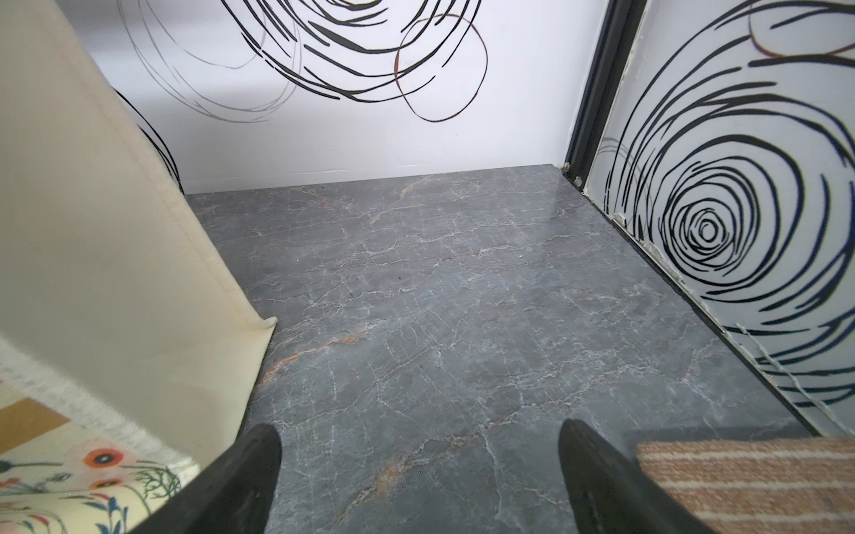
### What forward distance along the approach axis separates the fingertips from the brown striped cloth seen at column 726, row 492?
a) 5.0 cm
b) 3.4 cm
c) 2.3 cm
c) 2.3 cm

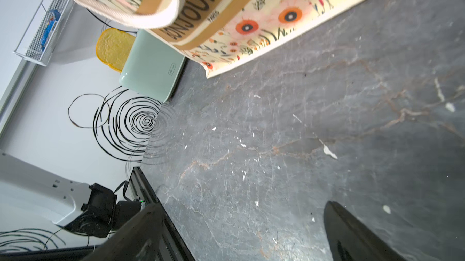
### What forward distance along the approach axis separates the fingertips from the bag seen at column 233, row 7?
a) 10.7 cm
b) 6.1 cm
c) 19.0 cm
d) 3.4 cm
c) 19.0 cm

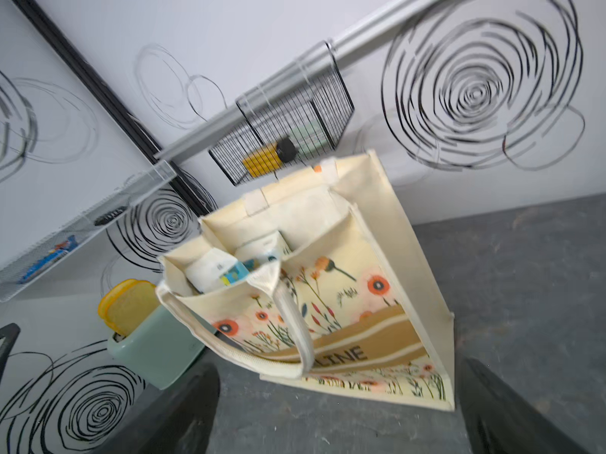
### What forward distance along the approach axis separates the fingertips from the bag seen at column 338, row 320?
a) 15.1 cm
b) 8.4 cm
a) 15.1 cm

